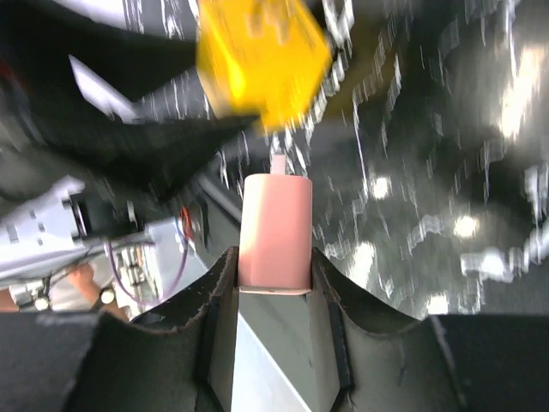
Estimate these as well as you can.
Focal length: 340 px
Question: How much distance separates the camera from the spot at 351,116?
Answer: 20.0 cm

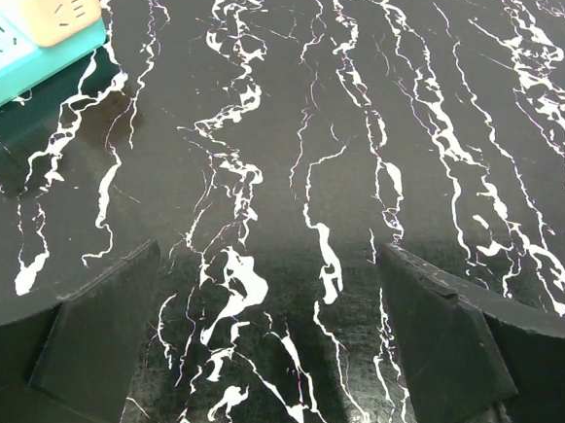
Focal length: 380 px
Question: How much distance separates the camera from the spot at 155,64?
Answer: 30.9 cm

